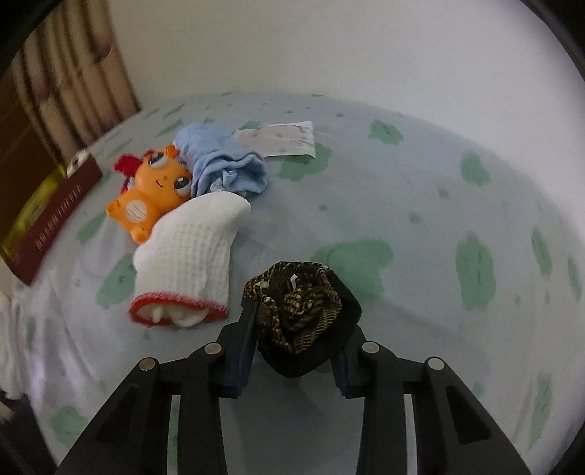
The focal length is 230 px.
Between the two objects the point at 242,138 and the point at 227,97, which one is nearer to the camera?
the point at 242,138

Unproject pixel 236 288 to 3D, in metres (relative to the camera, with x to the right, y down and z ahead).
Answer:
(-0.035, 0.025, 0.136)

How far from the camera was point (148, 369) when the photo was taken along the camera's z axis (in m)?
0.059

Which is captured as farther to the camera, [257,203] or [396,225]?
[257,203]

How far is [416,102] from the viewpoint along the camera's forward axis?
0.779 feet

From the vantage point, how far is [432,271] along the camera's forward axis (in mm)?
132

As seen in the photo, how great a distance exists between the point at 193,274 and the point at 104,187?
28.8cm

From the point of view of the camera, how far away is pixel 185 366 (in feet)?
0.224

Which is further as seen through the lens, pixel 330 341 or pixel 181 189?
pixel 181 189

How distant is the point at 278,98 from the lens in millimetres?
330

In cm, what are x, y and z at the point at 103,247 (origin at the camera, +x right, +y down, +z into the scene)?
(-19.1, -0.1, 16.8)

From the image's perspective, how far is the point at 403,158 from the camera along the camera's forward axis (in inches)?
8.04

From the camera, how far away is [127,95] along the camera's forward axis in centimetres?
57.1

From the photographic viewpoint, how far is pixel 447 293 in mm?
121

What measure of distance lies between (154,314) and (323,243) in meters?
0.116

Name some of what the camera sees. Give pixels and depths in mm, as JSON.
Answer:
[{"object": "light blue cloth", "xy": [223, 164], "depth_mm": 147}, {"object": "flat printed packet", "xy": [282, 139], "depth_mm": 220}, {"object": "orange toy", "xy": [150, 190], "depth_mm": 143}, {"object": "brown patterned pouch", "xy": [300, 314], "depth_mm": 98}, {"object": "white knitted glove", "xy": [190, 256], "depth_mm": 111}]

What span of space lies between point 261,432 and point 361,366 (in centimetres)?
6.7

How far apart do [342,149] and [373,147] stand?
0.121 ft
